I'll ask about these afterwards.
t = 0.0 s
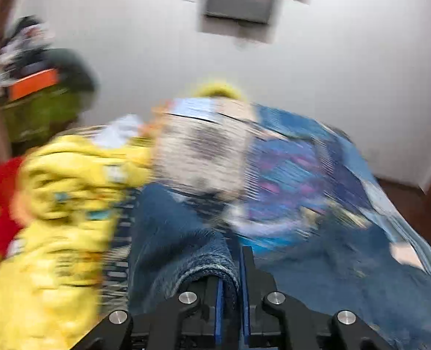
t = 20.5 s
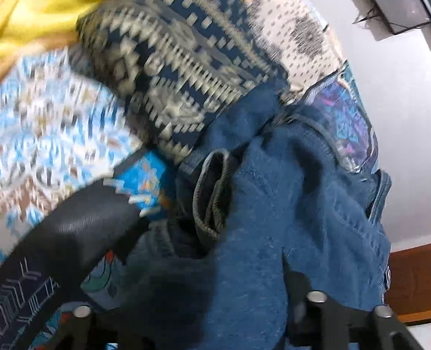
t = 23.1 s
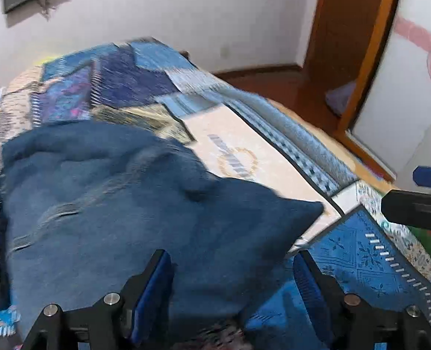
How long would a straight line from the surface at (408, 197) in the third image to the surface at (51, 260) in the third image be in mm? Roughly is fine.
About 235 mm

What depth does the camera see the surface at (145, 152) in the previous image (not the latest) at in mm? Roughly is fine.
About 152 mm

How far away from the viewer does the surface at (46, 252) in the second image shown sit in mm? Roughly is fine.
About 91 mm

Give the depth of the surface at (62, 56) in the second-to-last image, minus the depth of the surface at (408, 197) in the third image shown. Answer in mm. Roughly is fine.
27 mm

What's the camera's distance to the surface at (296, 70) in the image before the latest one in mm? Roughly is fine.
About 403 mm

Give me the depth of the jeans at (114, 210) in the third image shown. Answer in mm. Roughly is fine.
About 164 mm

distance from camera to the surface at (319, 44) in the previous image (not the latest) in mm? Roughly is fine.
About 411 mm

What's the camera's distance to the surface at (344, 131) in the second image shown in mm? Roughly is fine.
About 421 mm

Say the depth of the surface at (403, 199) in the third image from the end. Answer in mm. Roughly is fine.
About 1539 mm

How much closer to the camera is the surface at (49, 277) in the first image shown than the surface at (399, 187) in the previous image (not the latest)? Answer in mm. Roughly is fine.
1100 mm

